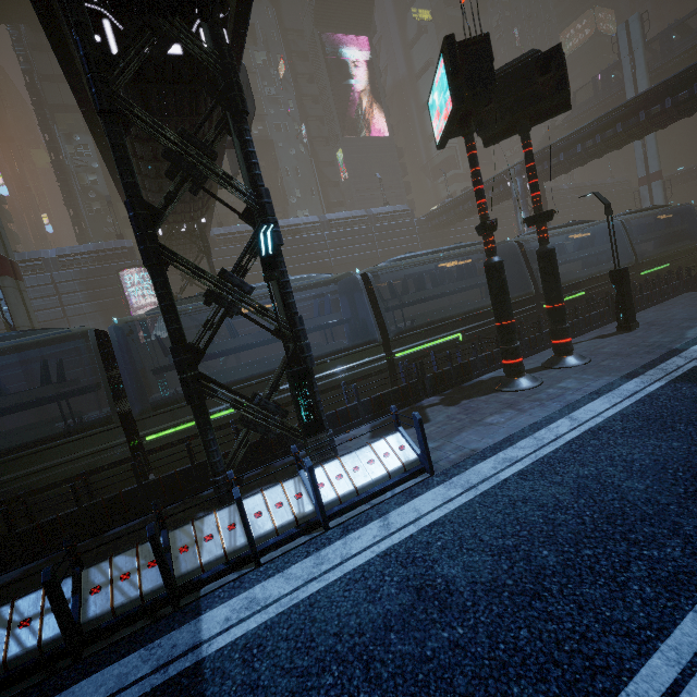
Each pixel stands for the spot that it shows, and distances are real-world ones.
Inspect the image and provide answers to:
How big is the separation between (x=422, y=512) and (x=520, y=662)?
260 cm

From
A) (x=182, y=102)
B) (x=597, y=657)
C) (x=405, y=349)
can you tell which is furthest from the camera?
(x=405, y=349)

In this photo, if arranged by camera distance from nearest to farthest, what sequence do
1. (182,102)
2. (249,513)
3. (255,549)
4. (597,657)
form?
(597,657) < (255,549) < (249,513) < (182,102)

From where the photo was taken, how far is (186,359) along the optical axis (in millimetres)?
7305

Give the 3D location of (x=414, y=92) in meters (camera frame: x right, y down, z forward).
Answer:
(13.70, -53.31, 72.44)

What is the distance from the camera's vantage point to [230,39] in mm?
10328

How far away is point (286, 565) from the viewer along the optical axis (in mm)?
5359

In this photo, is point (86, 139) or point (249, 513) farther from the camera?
point (86, 139)

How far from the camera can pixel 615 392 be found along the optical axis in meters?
8.56

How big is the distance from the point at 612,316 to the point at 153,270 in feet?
61.1

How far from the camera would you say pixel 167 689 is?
12.7ft

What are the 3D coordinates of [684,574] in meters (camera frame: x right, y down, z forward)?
(3.58, 2.41, 3.71)

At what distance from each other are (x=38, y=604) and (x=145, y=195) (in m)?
15.0

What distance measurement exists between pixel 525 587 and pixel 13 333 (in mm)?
12479

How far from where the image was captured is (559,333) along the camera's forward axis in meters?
11.6

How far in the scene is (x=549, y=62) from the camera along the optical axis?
993 cm

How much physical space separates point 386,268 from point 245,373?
32.5 metres

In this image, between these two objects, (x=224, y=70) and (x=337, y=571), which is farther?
(x=224, y=70)

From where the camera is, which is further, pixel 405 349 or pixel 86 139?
pixel 86 139

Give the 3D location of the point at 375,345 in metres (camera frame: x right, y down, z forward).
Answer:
(0.95, -0.10, 12.46)

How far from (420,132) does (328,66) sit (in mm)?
22009

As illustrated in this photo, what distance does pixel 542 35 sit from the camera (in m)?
72.3

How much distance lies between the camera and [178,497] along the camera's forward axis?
859 cm
